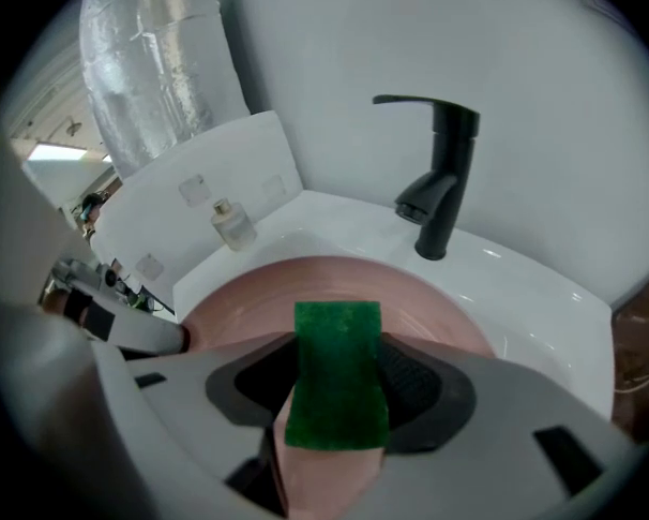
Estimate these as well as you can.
Question: In this picture, how far from the camera is point column 409, row 216 in centimetres? Reply in plain English.
Answer: Measured from the camera, point column 409, row 216 is 9.6 cm away.

Question: Has point column 409, row 348 got more than 4 cm of space between it and the camera? Reply YES or NO.
Answer: YES.

Question: how far away is point column 357, row 120 from the camera in this shot
In centimetres, please. Reply in plain English.
Answer: In camera coordinates, point column 357, row 120 has a depth of 23.1 cm.

Question: Quick one: depth of point column 246, row 350 in centimetres? Reply in plain English.
Answer: The picture puts point column 246, row 350 at a depth of 7.0 cm.

Question: Along the viewing direction, how far away is point column 416, row 204 in centimetres? Reply in plain English.
Answer: Measured from the camera, point column 416, row 204 is 8.9 cm away.

Question: Is point column 215, row 186 more than 70 cm from where the picture was taken? Reply YES or NO.
Answer: NO.

